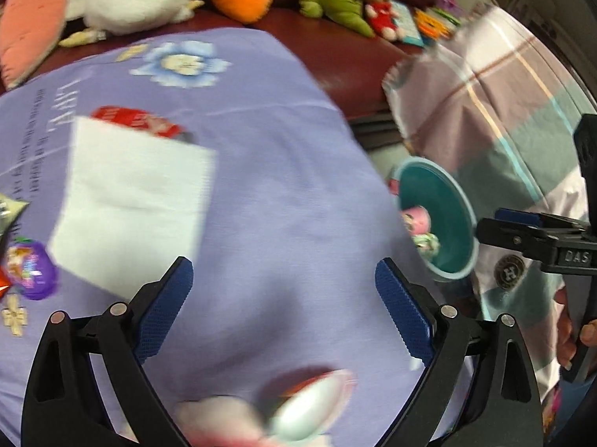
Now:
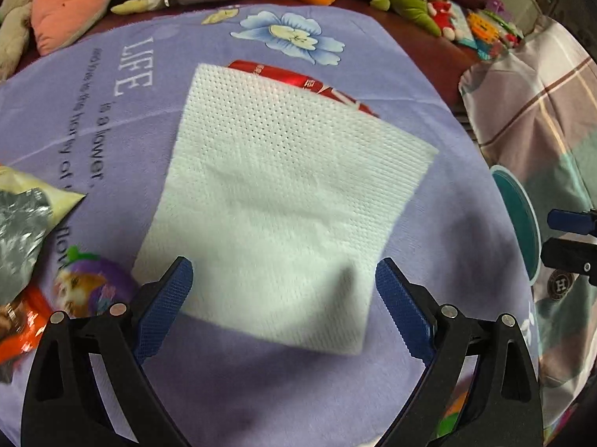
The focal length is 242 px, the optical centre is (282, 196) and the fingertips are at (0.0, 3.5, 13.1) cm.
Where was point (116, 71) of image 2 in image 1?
[51, 110]
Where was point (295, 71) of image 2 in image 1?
[160, 101]
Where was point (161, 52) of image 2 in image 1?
[82, 92]
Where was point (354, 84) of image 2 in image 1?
[219, 101]
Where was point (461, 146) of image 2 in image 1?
[327, 141]
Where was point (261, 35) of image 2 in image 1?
[154, 69]
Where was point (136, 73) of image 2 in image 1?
[64, 112]
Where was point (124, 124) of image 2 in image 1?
[53, 153]
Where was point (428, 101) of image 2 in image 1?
[302, 103]
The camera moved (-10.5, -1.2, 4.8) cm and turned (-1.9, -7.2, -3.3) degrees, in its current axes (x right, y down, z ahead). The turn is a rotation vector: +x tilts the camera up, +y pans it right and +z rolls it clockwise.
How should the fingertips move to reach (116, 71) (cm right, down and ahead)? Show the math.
In image 1: (51, 110)
Lens distortion: too large to triangulate
Estimated depth ≈ 17.5 cm
Right of the camera ≈ -16.6 cm
Down from the camera ≈ -12.5 cm
From the fingertips = (right, down, depth) − fingertips = (-16.6, -12.5, 17.5) − (0.0, 3.5, 13.1) = (-16.6, -16.0, 4.4) cm
Between the fingers? no
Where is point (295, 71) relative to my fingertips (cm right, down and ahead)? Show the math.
In image 1: (160, 101)
Lens distortion: too large to triangulate
Estimated depth ≈ 19.6 cm
Right of the camera ≈ 1.2 cm
Down from the camera ≈ -11.2 cm
From the fingertips = (right, down, depth) − fingertips = (1.2, -11.2, 19.6) − (0.0, 3.5, 13.1) = (1.2, -14.7, 6.5) cm
Between the fingers? no
